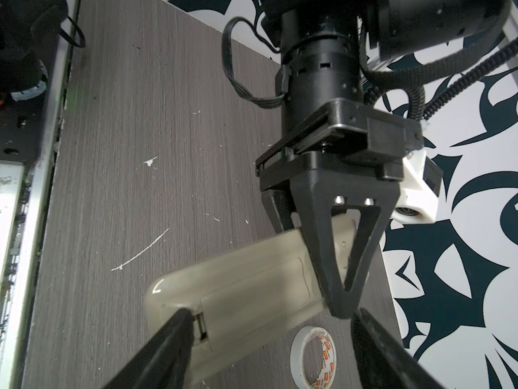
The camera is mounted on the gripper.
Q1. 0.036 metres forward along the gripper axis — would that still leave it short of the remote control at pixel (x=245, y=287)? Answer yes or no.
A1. No.

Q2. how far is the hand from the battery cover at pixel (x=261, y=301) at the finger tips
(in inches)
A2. 0.7 inches.

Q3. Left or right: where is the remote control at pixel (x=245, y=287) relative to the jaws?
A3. Left.

